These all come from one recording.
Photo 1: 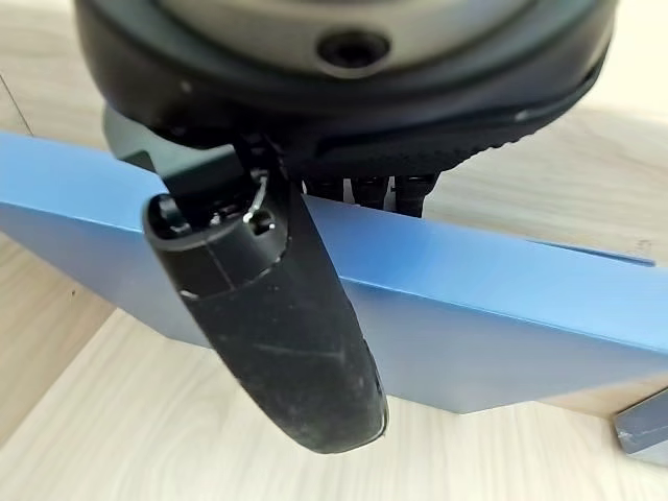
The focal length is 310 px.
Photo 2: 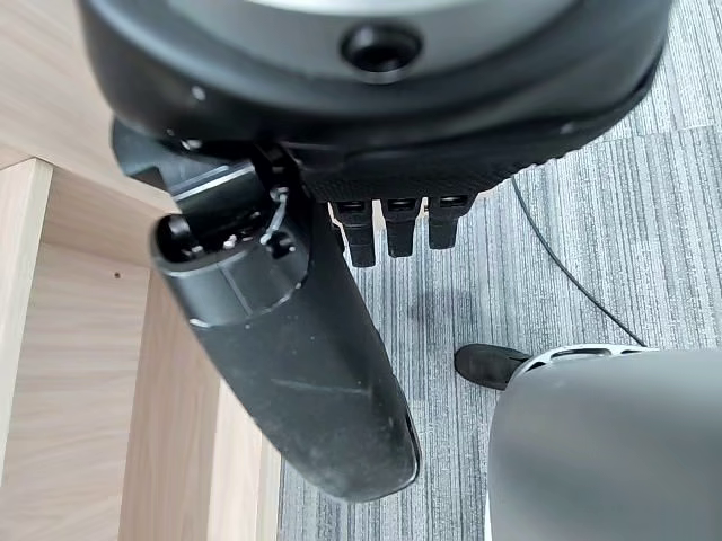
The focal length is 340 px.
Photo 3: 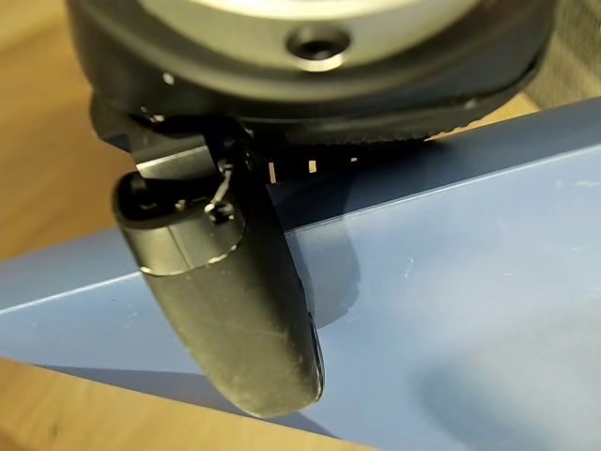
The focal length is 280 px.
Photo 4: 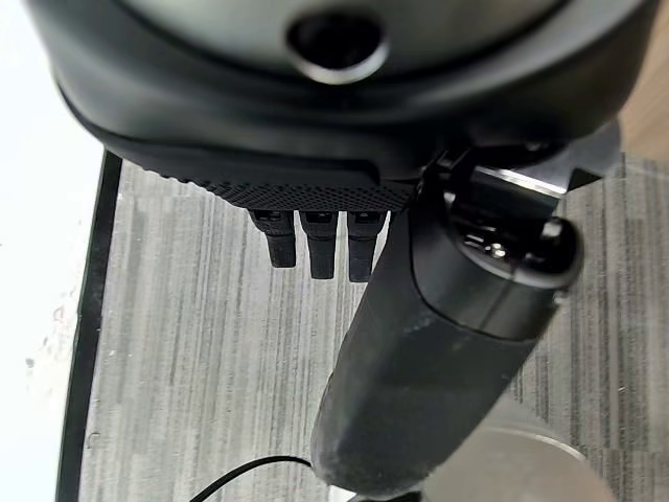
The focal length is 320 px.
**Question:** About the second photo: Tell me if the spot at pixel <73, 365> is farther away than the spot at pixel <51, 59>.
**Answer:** yes

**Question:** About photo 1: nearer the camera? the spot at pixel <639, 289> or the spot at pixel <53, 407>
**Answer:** the spot at pixel <639, 289>

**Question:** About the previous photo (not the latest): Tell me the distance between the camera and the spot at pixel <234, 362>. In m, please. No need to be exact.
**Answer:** 0.08 metres

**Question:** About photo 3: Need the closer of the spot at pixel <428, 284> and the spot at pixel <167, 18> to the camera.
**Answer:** the spot at pixel <167, 18>

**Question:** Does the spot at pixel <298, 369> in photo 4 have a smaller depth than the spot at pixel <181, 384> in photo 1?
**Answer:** no

